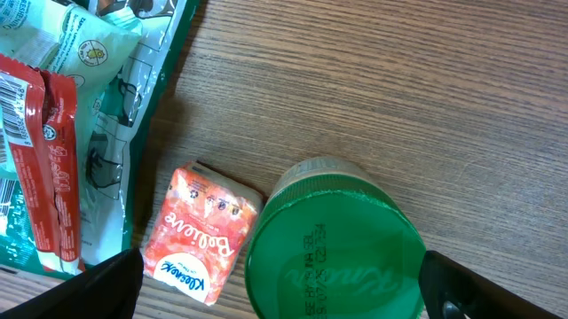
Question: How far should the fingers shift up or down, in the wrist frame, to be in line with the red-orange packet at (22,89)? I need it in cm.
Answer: 4.8 up

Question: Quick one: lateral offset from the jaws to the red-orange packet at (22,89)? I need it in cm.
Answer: 10.7 left

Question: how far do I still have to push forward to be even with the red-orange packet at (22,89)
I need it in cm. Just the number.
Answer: 4.7

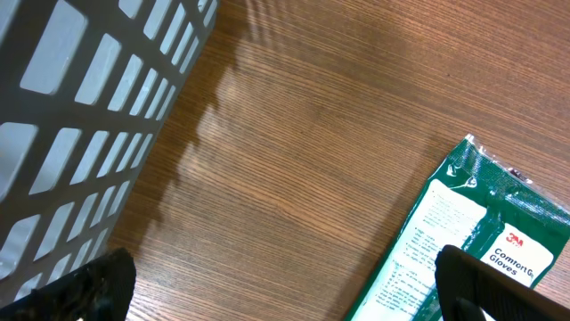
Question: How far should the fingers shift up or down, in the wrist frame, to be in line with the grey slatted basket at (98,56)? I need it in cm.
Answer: 6.1 up

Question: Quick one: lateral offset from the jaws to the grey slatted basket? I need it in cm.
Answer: 6.6 left

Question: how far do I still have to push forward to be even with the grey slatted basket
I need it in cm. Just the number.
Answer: 3.6

